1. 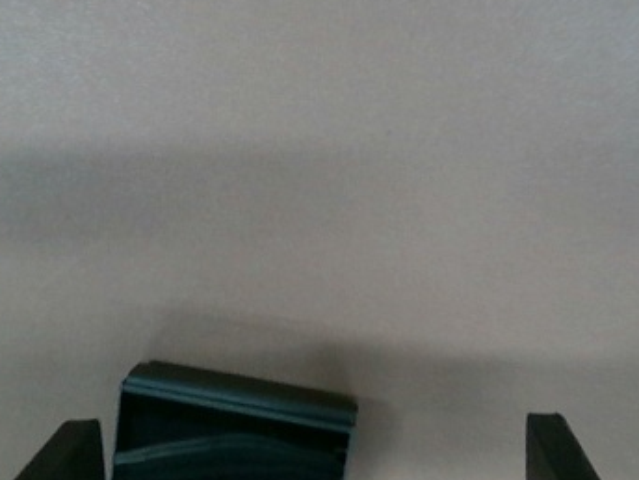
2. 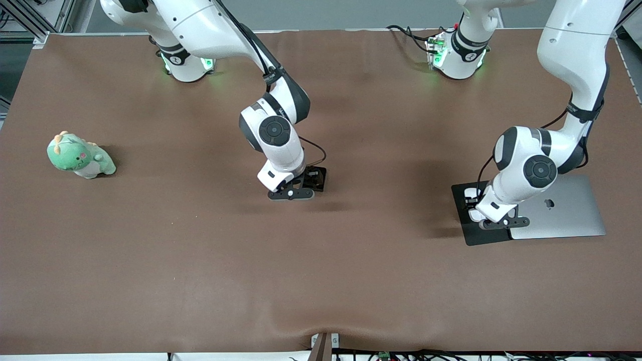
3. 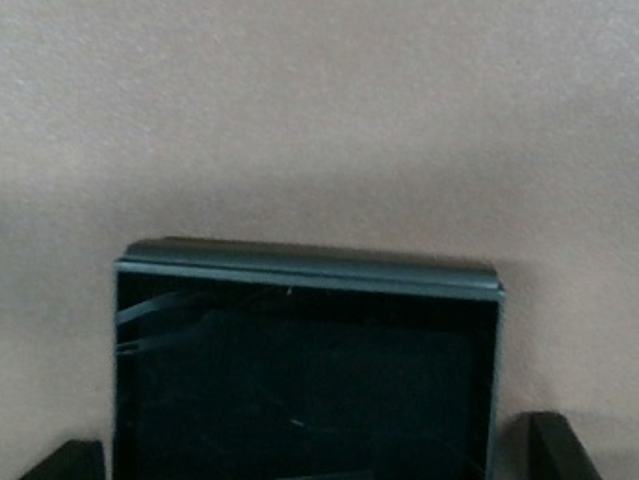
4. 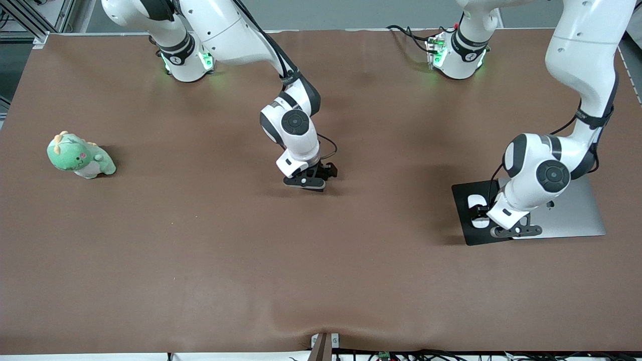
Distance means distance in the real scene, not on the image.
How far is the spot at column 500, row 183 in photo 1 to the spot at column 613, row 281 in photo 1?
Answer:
Around 0.045m, point to point.
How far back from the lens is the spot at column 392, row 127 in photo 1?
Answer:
Looks like 0.211m.
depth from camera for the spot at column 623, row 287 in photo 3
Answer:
It's about 0.138m away.
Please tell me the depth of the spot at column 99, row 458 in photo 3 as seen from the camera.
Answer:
Maybe 0.155m.
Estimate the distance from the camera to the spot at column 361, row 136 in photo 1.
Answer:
It's 0.213m away.
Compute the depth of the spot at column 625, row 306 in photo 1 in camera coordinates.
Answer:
The camera is 0.212m from the spot at column 625, row 306 in photo 1.
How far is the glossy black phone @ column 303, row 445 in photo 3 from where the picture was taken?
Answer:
Somewhere near 0.138m.
